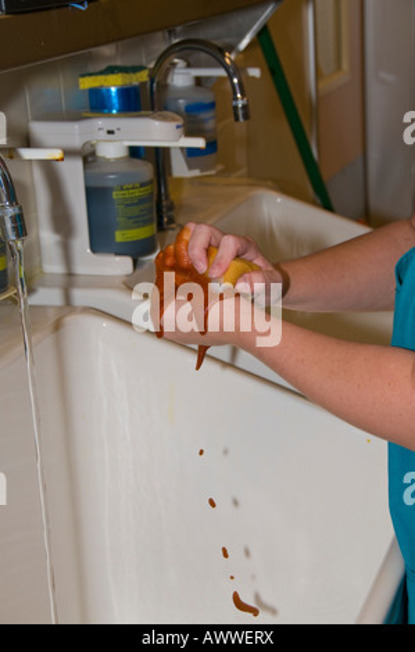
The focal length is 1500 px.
(1) What's the distance from my viewpoint to the yellow sponge located at x=114, y=76?
Solution: About 2.4 m.
(2) From the dispenser bottle located at x=120, y=203, how far is the yellow sponge located at x=114, y=76?
Solution: About 0.2 m.
(3) Say how far the wall mounted dispenser located at x=71, y=183 is from the metal pipe located at x=236, y=107.
Solution: About 0.3 m.
(4) Could you estimate how far pixel x=75, y=366 is from the camera?
Solution: About 2.3 m.
(5) How far is the wall mounted dispenser located at x=71, y=183 from me, looking through this camera?
Solution: About 2.4 m.
(6) hey which is further back, pixel x=276, y=151 or the dispenser bottle located at x=120, y=203
Solution: Pixel x=276, y=151.
(7) More than 4.3 m between the camera and the metal pipe located at x=236, y=107?
Solution: No.
(8) Checking: how far is pixel x=176, y=464 from my camera right now?
Solution: About 2.2 m.
